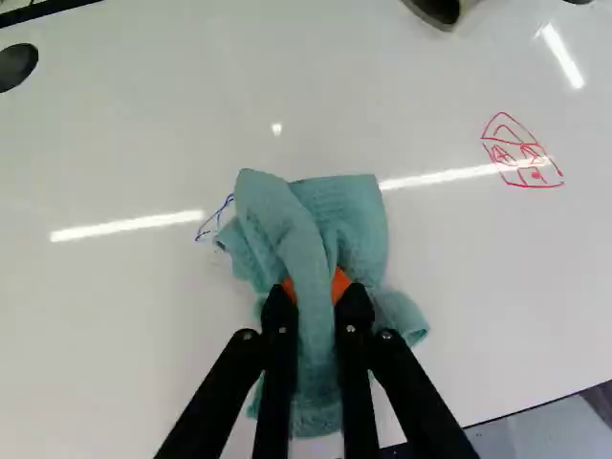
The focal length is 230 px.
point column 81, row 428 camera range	18.0 cm
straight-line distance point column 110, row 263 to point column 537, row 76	53.0 cm
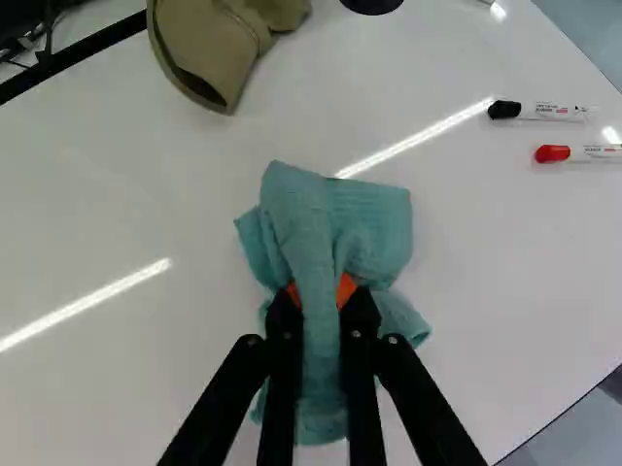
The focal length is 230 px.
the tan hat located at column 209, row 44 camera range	23.9 cm
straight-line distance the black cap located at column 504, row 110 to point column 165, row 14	41.6 cm
